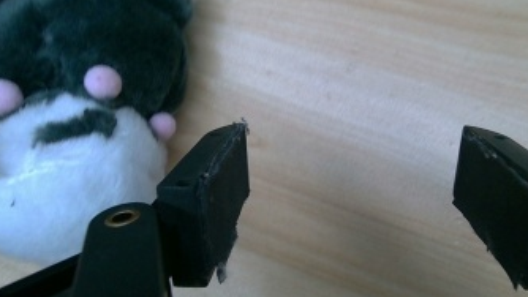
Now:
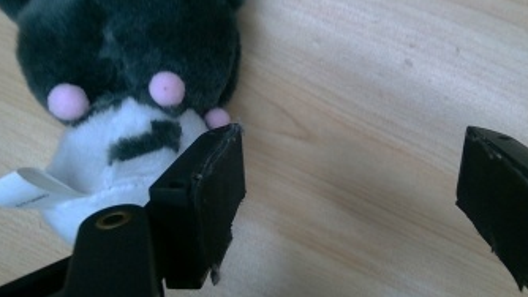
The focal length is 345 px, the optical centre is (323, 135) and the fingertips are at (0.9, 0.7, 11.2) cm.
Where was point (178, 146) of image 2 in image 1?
[110, 132]
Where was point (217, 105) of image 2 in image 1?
[162, 109]
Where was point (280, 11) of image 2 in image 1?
[229, 34]
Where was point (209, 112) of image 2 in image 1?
[154, 116]
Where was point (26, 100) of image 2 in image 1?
out of view
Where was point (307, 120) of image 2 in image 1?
[257, 127]
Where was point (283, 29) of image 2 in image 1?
[232, 48]
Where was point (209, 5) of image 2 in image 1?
[151, 15]
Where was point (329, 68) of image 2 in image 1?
[275, 77]
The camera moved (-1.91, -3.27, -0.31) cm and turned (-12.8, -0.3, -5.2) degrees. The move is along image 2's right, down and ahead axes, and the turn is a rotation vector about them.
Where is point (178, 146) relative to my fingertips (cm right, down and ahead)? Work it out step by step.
Same point in image 1: (110, 132)
Lens distortion: small
Without the rotation = (110, 132) rotated by (12.8, 0.3, 5.2) degrees = (110, 34)
Parallax in y = 34 - 146 = -112 px
Pixels from centre = 34 - 135 = -101 px
Depth = (focal length * move down - pixels from centre * move ahead) / parallax = (345 * (-3.27) - (-101) * (-0.31)) / (-112) = (-1128.15 - 31.31) / (-112) = -1159.46 / (-112) = 10.4 cm
Right of the camera = (x - centre x) * depth / focal length = (178 - 323) * 10.4 / 345 = -4.4 cm
Down from the camera = (y - centre y) * depth / focal length = (146 - 135) * 10.4 / 345 = 0.3 cm
Offset = (right, down, depth) - fingertips = (-4.4, 0.3, 10.4) - (0.9, 0.7, 11.2) = (-5.3, -0.4, -0.8) cm
If I closed now, would that point be between the fingertips? no
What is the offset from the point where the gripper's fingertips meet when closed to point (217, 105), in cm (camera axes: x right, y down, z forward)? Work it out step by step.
Same point in image 1: (162, 109)
Lens distortion: small
Without the rotation = (162, 109) rotated by (12.8, 0.3, 5.2) degrees = (163, 14)
Parallax in y = 14 - 105 = -91 px
Pixels from centre = 14 - 135 = -121 px
Depth = (focal length * move down - pixels from centre * move ahead) / parallax = (345 * (-3.27) - (-121) * (-0.31)) / (-91) = (-1128.15 - 37.51) / (-91) = -1165.66 / (-91) = 12.8 cm
Right of the camera = (x - centre x) * depth / focal length = (217 - 323) * 12.8 / 345 = -3.9 cm
Down from the camera = (y - centre y) * depth / focal length = (105 - 135) * 12.8 / 345 = -1.1 cm
Offset = (right, down, depth) - fingertips = (-3.9, -1.1, 12.8) - (0.9, 0.7, 11.2) = (-4.8, -1.8, 1.6) cm
If I closed now, would that point be between the fingertips? no
